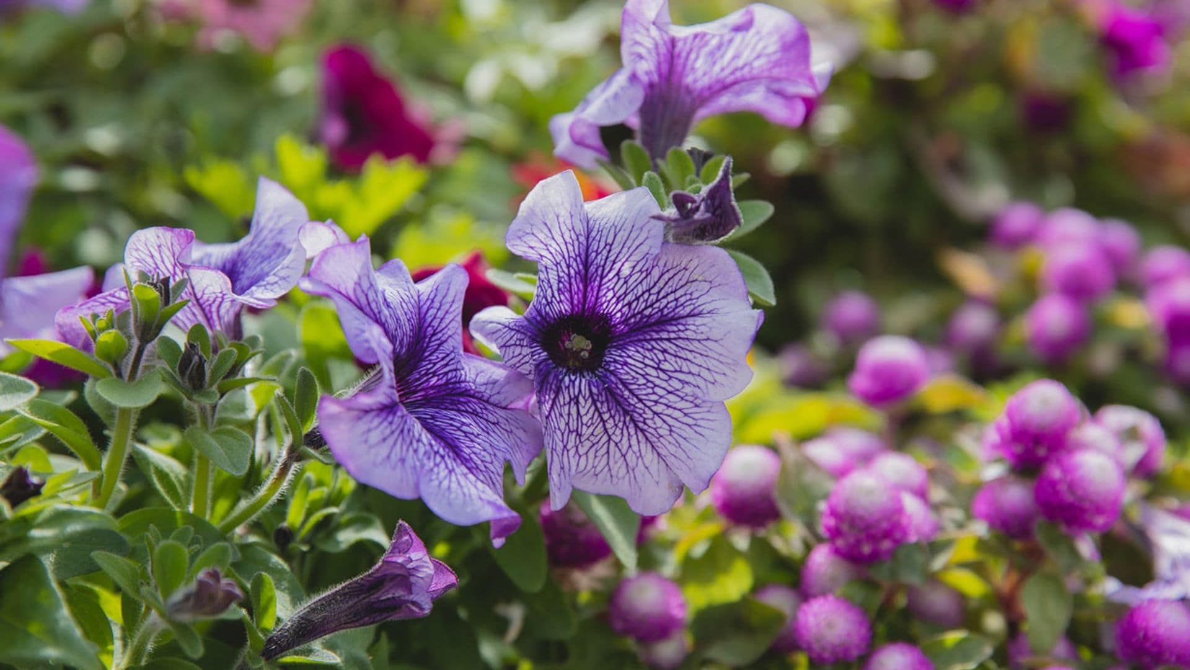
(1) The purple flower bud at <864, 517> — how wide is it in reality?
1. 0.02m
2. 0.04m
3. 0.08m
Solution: 1.
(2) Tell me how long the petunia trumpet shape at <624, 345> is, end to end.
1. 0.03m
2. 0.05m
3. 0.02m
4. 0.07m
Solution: 4.
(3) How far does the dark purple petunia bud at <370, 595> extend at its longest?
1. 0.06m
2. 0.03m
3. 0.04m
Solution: 3.
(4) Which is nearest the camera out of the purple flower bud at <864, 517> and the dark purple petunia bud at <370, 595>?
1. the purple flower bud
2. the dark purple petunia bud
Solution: 2.
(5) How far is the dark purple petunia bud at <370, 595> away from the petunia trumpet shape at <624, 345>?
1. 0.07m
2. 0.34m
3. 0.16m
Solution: 1.
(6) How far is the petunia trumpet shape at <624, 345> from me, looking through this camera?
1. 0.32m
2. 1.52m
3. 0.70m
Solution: 1.
